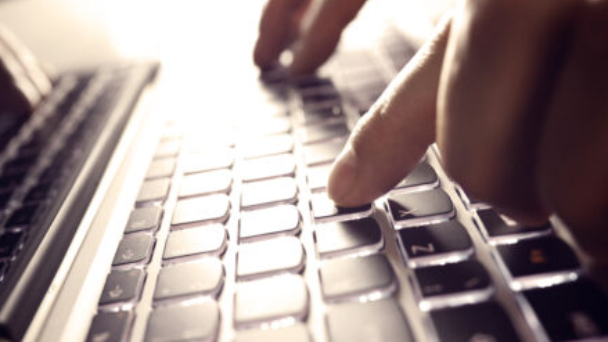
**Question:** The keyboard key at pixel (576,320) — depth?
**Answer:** Somewhere near 4.4 in.

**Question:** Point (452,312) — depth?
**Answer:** Somewhere near 4.6 in.

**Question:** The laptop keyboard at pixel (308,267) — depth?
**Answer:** Somewhere near 5.5 in.

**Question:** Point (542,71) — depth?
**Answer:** Somewhere near 4.7 in.

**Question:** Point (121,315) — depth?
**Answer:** Somewhere near 5.3 in.

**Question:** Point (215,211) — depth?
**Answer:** Somewhere near 6.6 in.

